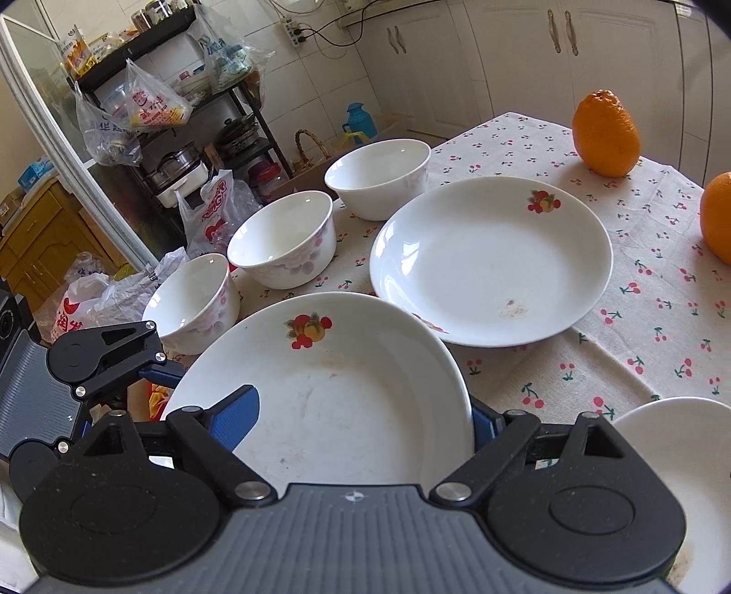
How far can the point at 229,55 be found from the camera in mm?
905

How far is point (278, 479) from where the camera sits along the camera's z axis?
0.484 feet

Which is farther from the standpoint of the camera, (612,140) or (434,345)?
(612,140)

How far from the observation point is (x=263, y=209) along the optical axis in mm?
345

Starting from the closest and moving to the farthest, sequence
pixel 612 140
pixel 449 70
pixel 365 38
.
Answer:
1. pixel 612 140
2. pixel 449 70
3. pixel 365 38

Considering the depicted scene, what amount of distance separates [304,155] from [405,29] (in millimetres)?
854

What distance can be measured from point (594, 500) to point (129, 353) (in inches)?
9.93

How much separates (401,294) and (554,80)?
1.039m

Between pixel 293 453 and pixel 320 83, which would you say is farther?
pixel 320 83

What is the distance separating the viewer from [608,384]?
0.162 meters

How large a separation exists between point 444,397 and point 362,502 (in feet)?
0.264

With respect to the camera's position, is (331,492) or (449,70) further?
(449,70)

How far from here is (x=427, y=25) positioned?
0.966 metres

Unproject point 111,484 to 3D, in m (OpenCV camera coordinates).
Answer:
(-0.048, 0.033, 0.048)

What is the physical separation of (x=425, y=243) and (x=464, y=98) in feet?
4.108

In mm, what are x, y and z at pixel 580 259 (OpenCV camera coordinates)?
(166, -40, 208)

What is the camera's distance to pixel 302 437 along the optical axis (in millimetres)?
160

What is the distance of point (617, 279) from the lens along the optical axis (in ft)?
0.661

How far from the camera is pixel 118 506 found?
0.043 meters

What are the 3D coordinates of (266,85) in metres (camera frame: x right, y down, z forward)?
(-0.441, -1.143, 1.388)

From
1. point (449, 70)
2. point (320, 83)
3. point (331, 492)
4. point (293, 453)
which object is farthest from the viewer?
point (320, 83)

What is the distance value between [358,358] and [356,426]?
3.5 centimetres

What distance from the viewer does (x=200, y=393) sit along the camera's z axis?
18.0 centimetres
